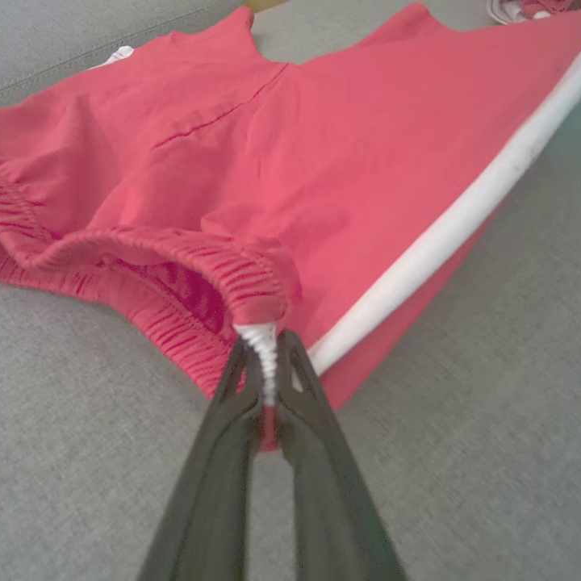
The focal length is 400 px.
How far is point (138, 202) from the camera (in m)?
0.168
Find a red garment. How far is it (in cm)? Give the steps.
Pixel: (206, 186)
Edge pixels: (20, 285), (580, 48)
Apparent size = √((580 - 20)² + (285 - 48)²) = 608 px
True size ≈ 29.1 cm
Distance = focal length × true size / apparent size = 400 × 29.1 / 608 = 19.1 cm
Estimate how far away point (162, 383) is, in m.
0.154
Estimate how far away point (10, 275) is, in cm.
17.9
